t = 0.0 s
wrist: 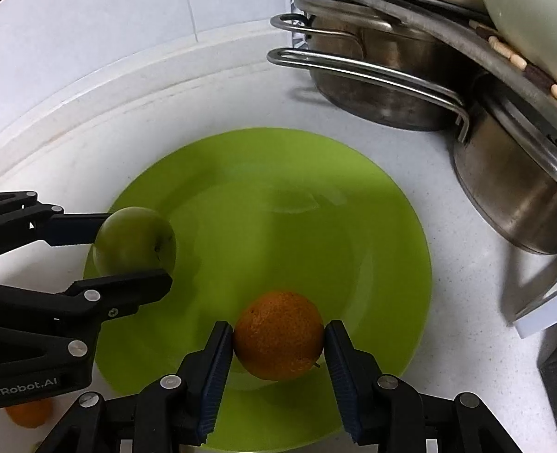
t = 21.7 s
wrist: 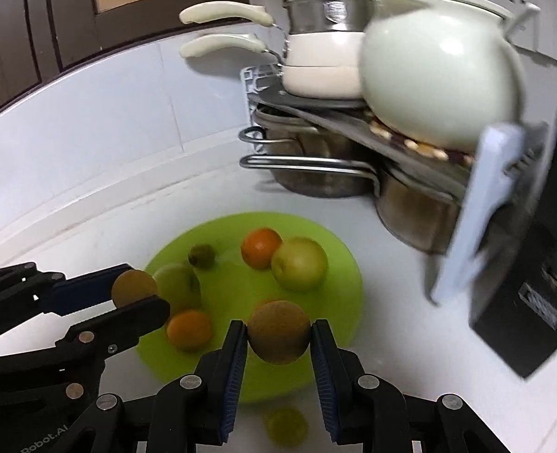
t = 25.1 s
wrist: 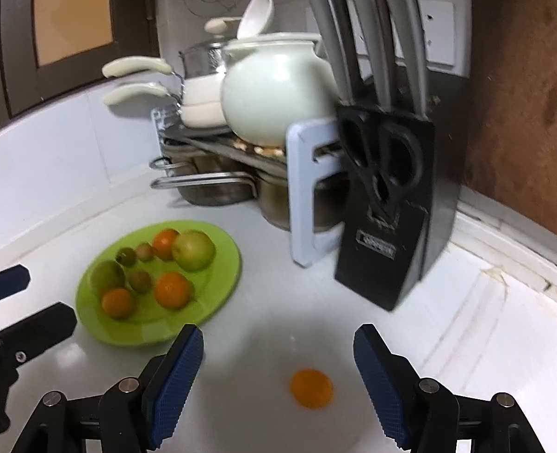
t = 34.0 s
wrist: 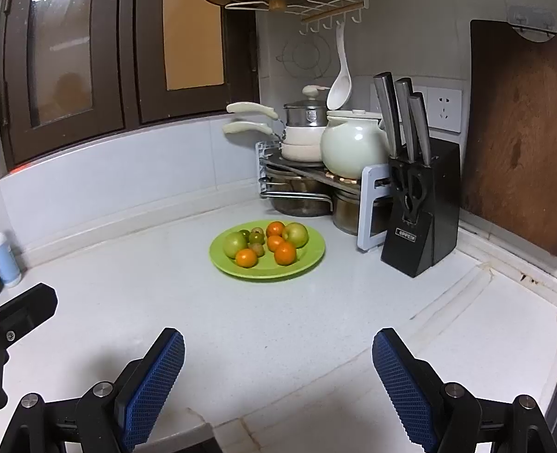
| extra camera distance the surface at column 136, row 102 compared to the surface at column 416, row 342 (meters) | 0.315 |
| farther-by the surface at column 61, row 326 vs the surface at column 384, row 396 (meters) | 0.102 |
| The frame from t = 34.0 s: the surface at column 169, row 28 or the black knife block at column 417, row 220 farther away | surface at column 169, row 28 |
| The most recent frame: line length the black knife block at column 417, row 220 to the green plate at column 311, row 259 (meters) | 0.197 |
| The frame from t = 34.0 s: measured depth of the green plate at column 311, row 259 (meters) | 0.493 |
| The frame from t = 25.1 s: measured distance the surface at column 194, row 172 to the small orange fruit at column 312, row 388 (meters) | 0.364 |
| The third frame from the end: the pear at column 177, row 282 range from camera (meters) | 0.227 |
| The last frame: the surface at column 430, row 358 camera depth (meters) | 0.299 |
